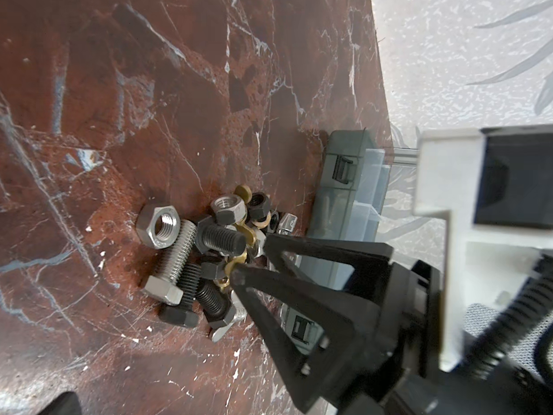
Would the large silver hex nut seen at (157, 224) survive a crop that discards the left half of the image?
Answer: no
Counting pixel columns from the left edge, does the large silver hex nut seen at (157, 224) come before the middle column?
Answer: yes
